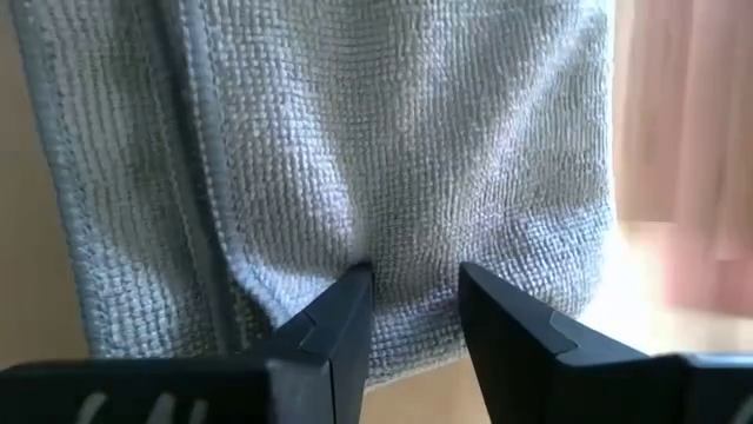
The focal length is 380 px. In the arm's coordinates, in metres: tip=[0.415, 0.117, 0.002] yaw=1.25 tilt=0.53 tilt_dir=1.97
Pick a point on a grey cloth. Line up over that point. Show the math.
Grey cloth: at (288, 139)
Going straight down, the gripper lands at: (410, 276)
Offset right in the picture: about -0.036 m
Offset up in the picture: about 0.038 m
Picture right, in the arm's axes = (cos(yaw), sin(yaw)) = (cos(1.25), sin(1.25)) = (0.315, 0.949)
Picture up, in the arm's axes = (-sin(yaw), cos(yaw)) = (-0.949, 0.315)
Move = offset right * picture right + offset up * picture up = -0.036 * (0.315, 0.949) + 0.038 * (-0.949, 0.315) = (-0.047, -0.022) m
Goal = tip + move = (0.415, 0.117) + (-0.047, -0.022) = (0.368, 0.095) m
Distance to move = sqrt((-0.047)^2 + (-0.022)^2) = 0.052 m
Lined up already (within 0.02 m)? 0.052 >= 0.02, so no
